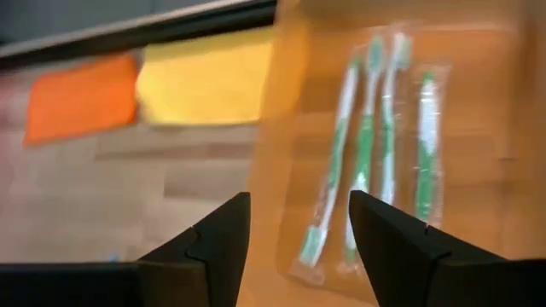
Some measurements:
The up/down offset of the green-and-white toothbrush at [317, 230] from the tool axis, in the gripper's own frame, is 9 cm down.
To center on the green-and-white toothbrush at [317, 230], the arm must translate right.
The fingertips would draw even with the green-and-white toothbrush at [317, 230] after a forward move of 10 cm.
